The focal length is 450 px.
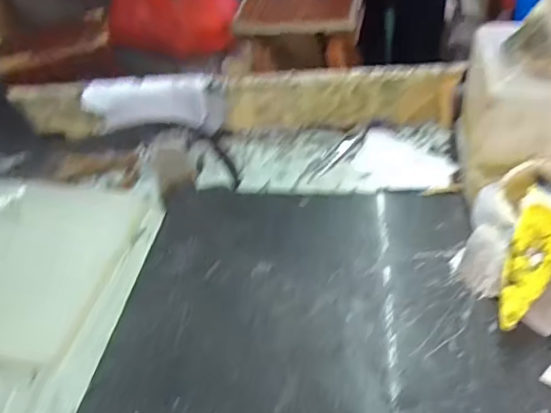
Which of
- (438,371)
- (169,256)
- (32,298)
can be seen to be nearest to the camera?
(438,371)

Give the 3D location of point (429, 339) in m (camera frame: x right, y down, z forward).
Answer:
(0.124, 0.108, 0.339)

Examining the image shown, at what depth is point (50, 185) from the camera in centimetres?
57.1

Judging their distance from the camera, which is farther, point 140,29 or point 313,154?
point 140,29

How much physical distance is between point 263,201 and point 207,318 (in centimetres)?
13.7

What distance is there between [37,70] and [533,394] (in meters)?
1.54

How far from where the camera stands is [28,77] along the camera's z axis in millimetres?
1477

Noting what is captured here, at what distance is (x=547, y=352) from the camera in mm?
308

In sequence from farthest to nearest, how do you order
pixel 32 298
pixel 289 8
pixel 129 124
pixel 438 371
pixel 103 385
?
pixel 289 8 > pixel 129 124 > pixel 32 298 > pixel 103 385 > pixel 438 371

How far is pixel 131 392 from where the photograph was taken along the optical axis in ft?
1.20

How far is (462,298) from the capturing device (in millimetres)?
354

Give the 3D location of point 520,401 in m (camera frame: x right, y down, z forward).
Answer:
(0.178, 0.143, 0.291)

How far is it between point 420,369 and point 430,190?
21.1cm

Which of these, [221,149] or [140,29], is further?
[140,29]

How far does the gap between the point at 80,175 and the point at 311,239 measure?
0.30 m

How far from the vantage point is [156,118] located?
603 millimetres

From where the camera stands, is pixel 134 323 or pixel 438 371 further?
pixel 134 323

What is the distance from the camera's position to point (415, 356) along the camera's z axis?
33.3 centimetres

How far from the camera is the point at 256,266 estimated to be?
0.43 meters

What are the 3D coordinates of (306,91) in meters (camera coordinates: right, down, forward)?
(0.039, -0.133, 0.541)

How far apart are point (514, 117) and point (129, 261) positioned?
39.2 cm

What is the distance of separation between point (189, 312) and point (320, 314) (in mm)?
113

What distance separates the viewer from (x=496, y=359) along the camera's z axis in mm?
316
